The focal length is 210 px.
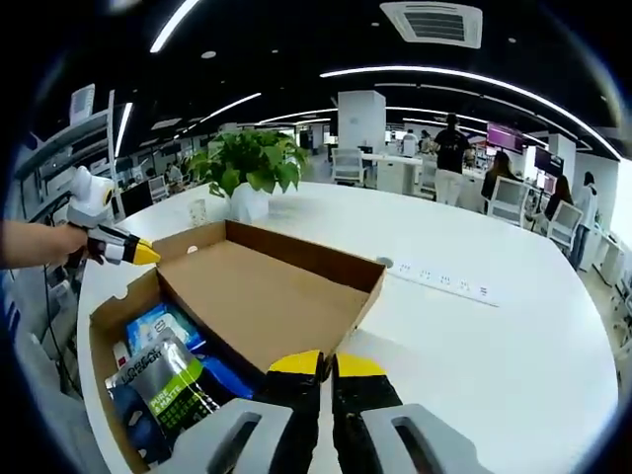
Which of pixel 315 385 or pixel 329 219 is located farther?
pixel 329 219

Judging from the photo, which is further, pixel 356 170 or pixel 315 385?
pixel 356 170

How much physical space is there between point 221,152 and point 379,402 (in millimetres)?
578

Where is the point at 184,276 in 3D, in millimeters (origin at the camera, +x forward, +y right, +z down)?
(236, -191, 30)

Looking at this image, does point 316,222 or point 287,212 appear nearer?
point 316,222

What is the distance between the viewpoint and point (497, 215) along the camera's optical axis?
175.0 centimetres

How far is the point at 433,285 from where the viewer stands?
0.338 m

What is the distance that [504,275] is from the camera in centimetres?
34.3

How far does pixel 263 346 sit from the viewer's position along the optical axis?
0.156m

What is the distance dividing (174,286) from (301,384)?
0.229 metres

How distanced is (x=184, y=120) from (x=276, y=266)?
6.706m

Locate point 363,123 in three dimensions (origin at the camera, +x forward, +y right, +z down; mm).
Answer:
(4490, 988, -3295)

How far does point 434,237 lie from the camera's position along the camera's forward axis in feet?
1.655

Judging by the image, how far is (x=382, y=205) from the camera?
73.4 cm

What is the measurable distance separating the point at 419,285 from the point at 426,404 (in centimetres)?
21.5

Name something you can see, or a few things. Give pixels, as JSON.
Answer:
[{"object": "shoe box", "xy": [98, 336]}]

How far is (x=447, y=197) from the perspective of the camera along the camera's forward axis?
2.273 m

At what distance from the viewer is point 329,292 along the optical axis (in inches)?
8.98
